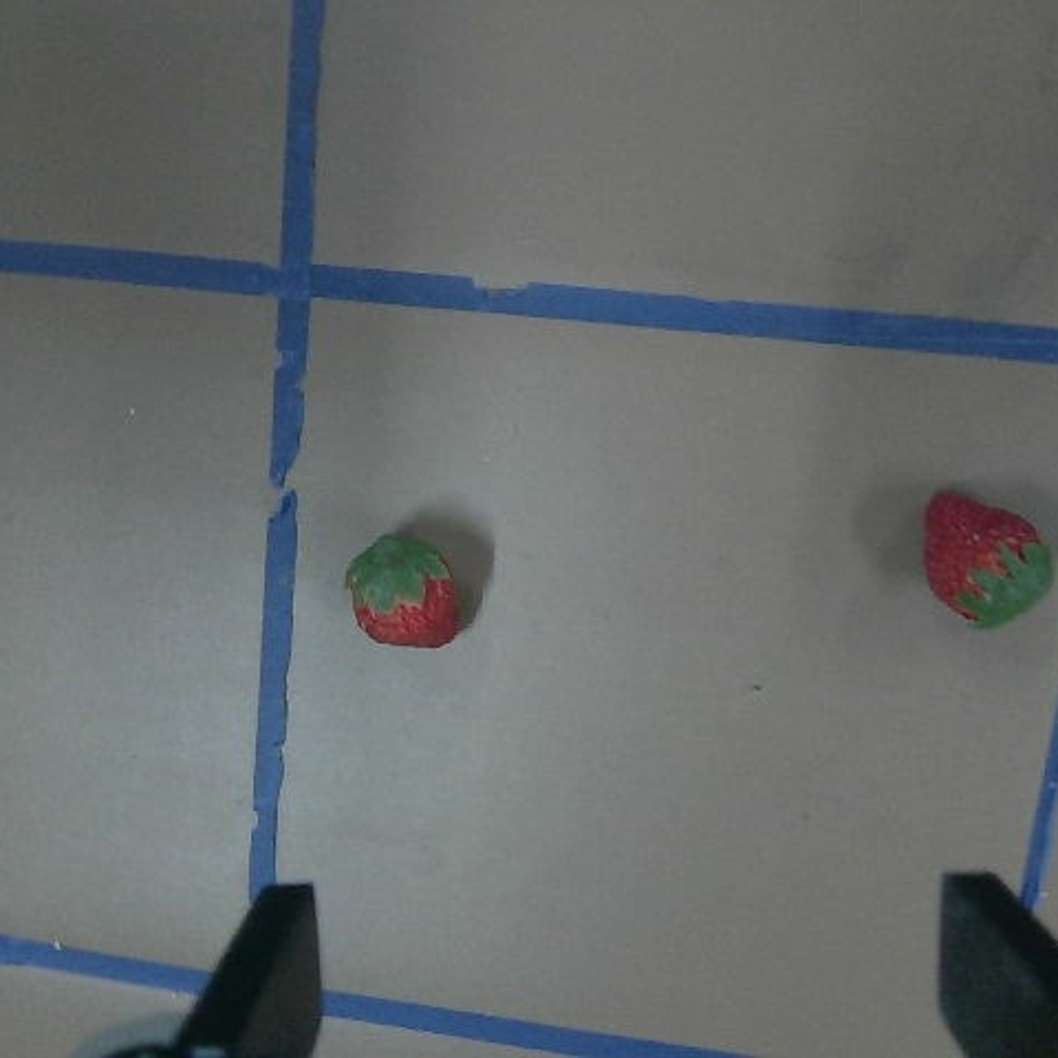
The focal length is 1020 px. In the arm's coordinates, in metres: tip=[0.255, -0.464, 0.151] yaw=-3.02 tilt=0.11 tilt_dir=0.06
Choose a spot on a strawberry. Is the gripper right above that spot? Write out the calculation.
Strawberry: pixel (986, 556)
Going straight down, the gripper lands at: (644, 668)
Error right in the picture ≈ 0.092 m
Error up in the picture ≈ 0.038 m
Picture right, in the arm's axes = (cos(yaw), sin(yaw)) = (cos(-3.02), sin(-3.02)) = (-0.993, -0.121)
Picture up, in the arm's axes = (-sin(yaw), cos(yaw)) = (0.121, -0.993)
Move = error right × picture right + error up × picture up = 0.092 × (-0.993, -0.121) + 0.038 × (0.121, -0.993) = (-0.087, -0.049) m
New position = tip + move = (0.255, -0.464) + (-0.087, -0.049) = (0.168, -0.513) m
Distance to move = √((-0.087)² + (-0.049)²) = 0.100 m
Lined up (within 0.02 m)? 0.100 ≥ 0.02, so no
